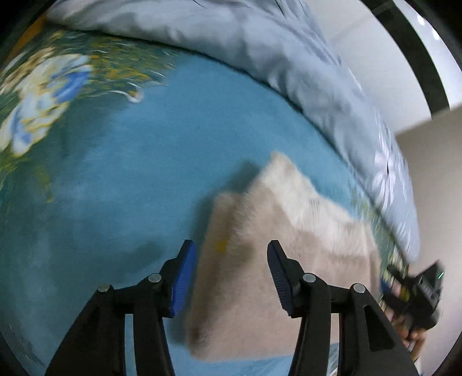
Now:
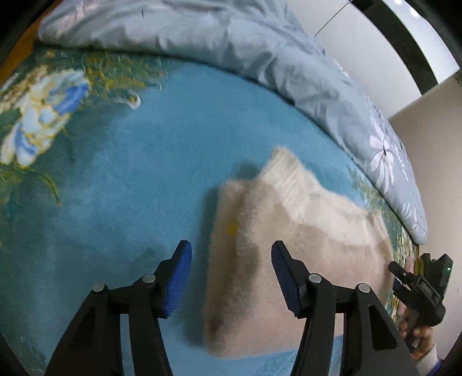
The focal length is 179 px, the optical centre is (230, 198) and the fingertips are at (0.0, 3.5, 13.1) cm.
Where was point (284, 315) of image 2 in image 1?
[272, 320]
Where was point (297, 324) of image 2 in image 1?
[283, 330]
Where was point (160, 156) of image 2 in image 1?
[157, 156]
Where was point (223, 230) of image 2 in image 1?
[218, 232]
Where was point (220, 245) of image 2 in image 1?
[212, 250]
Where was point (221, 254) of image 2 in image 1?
[212, 257]
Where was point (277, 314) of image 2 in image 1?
[266, 319]
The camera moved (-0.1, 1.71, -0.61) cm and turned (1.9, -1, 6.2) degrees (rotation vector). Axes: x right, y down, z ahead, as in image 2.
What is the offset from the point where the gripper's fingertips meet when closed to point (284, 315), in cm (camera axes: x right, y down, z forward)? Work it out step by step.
Same point in image 1: (272, 320)
Lens distortion: too large to triangulate
Depth by eye ≈ 13.9 cm
Right of the camera ≈ 5.2 cm
Down from the camera ≈ 11.3 cm
Offset = (right, down, depth) − fingertips = (5.2, 11.3, 13.9) − (0.0, 3.5, 13.1) = (5.2, 7.8, 0.8) cm
Between the fingers? no
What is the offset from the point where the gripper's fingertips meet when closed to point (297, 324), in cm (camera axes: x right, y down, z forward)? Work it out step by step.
Same point in image 1: (283, 330)
Lens distortion: too large to triangulate
Depth by eye ≈ 14.1 cm
Right of the camera ≈ 7.0 cm
Down from the camera ≈ 13.0 cm
Offset = (right, down, depth) − fingertips = (7.0, 13.0, 14.1) − (0.0, 3.5, 13.1) = (7.0, 9.5, 1.0) cm
Between the fingers? no
